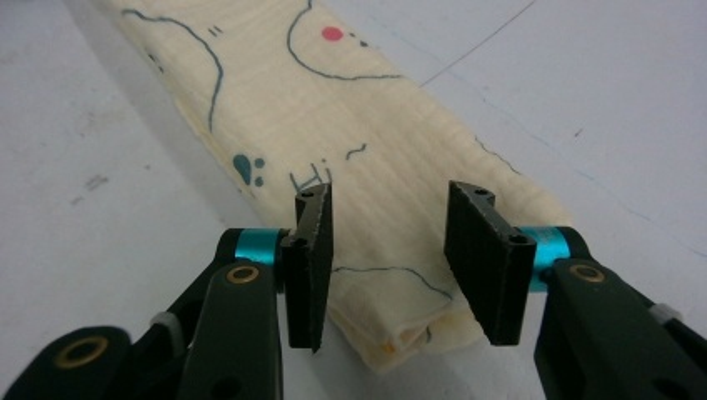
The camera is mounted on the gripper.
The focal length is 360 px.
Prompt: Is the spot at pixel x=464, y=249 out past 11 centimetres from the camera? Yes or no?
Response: No.

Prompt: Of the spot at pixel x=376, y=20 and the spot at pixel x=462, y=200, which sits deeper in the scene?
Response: spot at pixel x=376, y=20

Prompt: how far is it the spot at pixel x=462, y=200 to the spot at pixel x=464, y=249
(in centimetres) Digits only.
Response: 1.1

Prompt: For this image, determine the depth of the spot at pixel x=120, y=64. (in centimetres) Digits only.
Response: 16.7

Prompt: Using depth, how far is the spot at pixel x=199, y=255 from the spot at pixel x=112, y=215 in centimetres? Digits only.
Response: 4.0

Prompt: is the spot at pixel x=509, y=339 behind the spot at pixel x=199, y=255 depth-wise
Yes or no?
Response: No.

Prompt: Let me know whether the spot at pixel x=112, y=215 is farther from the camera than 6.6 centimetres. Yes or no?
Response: Yes.

